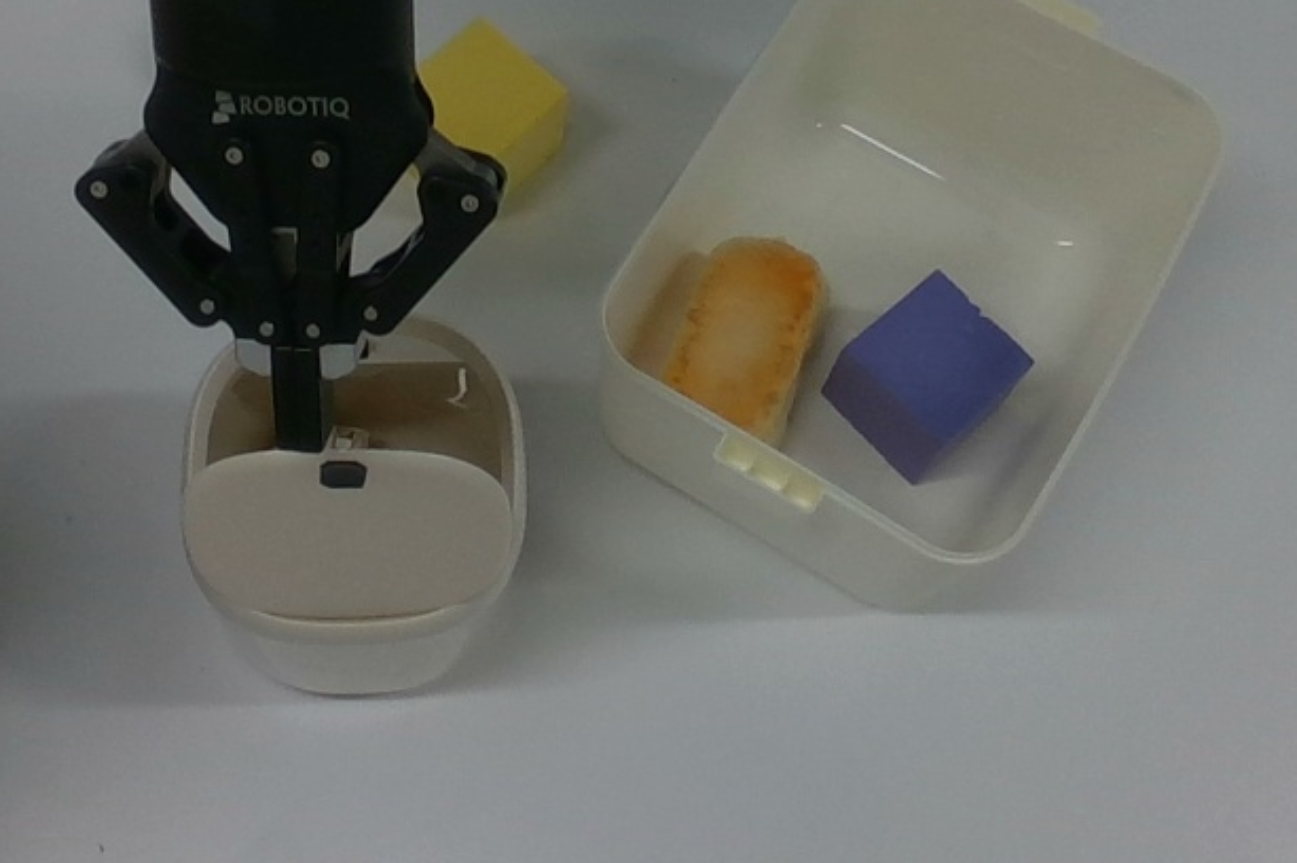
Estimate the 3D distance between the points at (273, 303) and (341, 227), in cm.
3.5
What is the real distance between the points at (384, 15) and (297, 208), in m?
0.068
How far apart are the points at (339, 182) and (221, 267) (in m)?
0.066
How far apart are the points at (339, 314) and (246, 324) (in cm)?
2.8
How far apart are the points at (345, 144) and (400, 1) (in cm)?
4.6
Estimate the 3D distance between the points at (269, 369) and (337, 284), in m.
0.042
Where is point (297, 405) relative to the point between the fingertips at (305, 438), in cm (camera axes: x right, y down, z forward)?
-0.1, -1.2, -1.2
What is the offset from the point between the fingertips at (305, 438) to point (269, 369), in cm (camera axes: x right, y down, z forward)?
-0.9, -2.3, -1.6
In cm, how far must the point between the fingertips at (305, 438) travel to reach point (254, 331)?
4.6
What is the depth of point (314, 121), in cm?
53.9
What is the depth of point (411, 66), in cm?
53.6
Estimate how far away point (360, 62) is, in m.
0.514
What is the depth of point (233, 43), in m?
0.505
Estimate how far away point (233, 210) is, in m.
0.546
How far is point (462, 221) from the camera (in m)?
0.543
